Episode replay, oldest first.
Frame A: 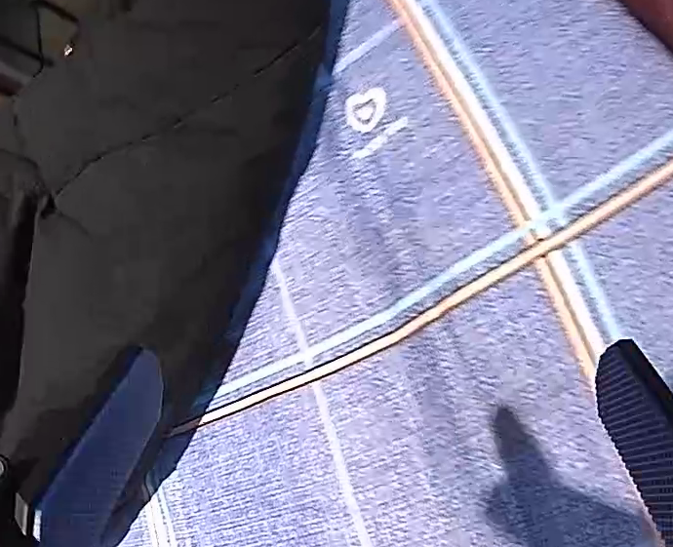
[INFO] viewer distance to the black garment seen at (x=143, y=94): 0.371 m.
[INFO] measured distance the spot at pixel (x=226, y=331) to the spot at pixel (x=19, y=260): 0.205 m.
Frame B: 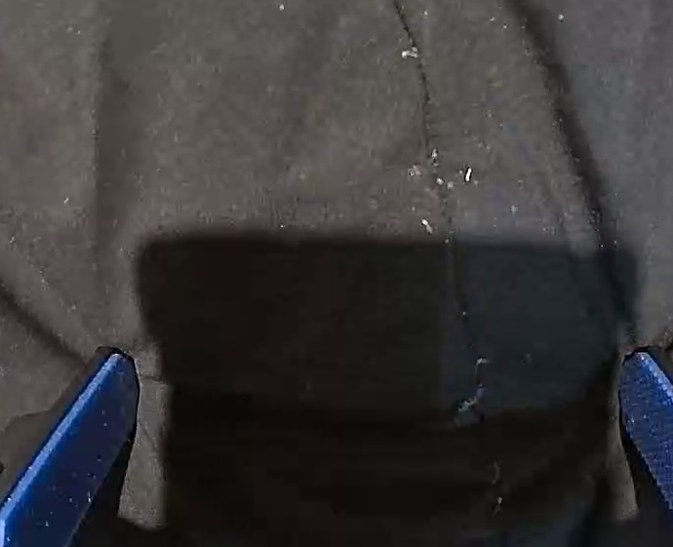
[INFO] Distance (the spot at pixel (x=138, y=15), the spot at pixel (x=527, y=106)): 0.085 m.
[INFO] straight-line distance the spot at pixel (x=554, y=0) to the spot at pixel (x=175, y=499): 0.134 m.
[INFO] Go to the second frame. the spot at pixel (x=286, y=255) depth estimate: 0.117 m.
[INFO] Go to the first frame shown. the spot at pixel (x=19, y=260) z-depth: 0.432 m.
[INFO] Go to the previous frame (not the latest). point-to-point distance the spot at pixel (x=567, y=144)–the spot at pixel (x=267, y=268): 0.182 m.
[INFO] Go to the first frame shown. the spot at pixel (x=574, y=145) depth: 0.267 m.
